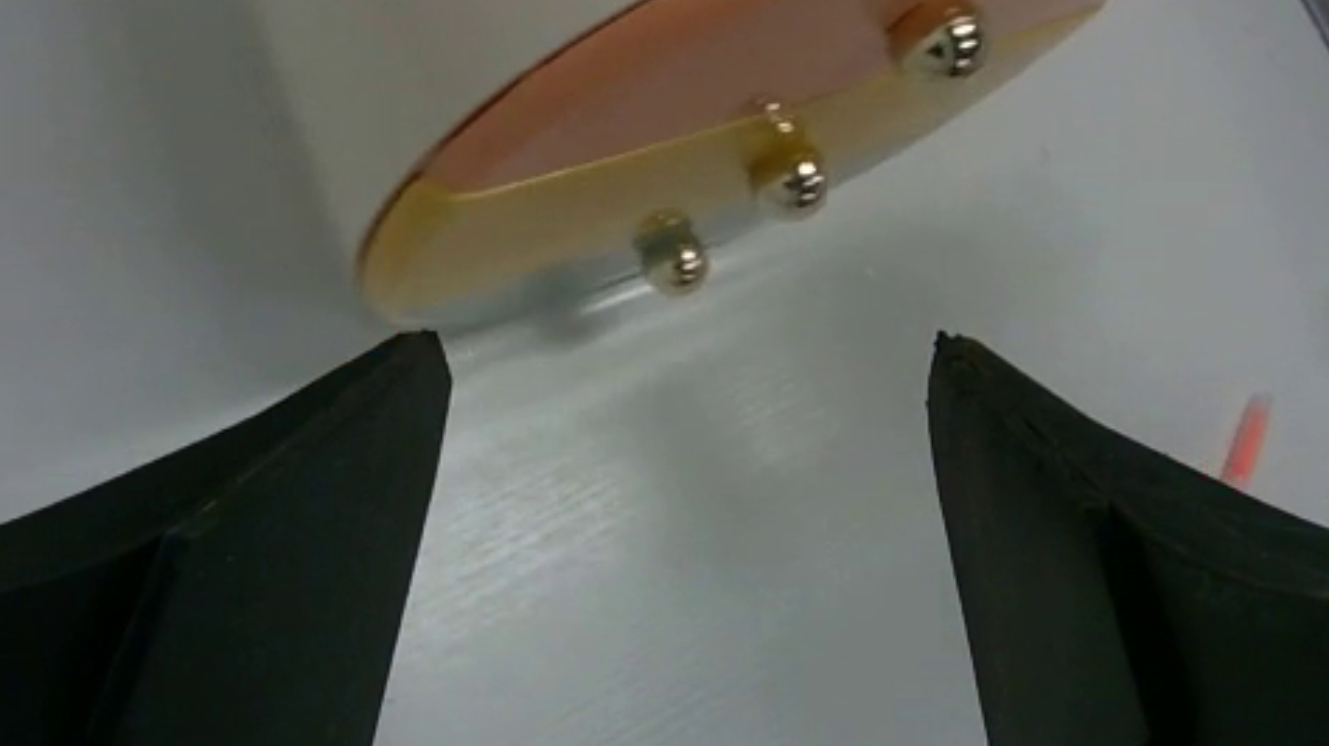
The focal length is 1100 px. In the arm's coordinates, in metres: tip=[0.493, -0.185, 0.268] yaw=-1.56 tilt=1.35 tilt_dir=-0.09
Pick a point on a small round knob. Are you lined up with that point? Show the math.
Small round knob: at (674, 256)
Spot straight below the gripper: (395, 601)
Gap right in the image ≈ 0.068 m
Gap up in the image ≈ 0.105 m
Image right, in the arm's axes = (cos(yaw), sin(yaw)) = (cos(-1.56), sin(-1.56)) = (0.011, -1.000)
Image up, in the arm's axes = (-sin(yaw), cos(yaw)) = (1.000, 0.011)
Move = gap right × image right + gap up × image up = 0.068 × (0.011, -1.000) + 0.105 × (1.000, 0.011) = (0.106, -0.067) m
New position = tip + move = (0.493, -0.185) + (0.106, -0.067) = (0.599, -0.252) m
Length of the move = √(0.106² + (-0.067)²) = 0.125 m
Lined up (within 0.02 m)? 0.125 ≥ 0.02, so no
